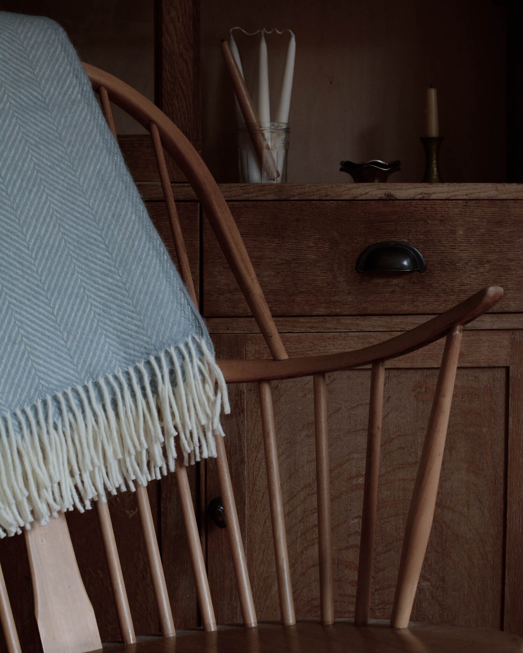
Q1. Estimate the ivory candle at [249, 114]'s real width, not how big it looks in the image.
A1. 0.02m

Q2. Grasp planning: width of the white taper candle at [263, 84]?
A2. 0.02m

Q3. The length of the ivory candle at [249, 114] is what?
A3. 0.24m

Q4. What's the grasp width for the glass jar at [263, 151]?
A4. 0.08m

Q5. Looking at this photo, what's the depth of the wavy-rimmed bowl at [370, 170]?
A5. 1.50m

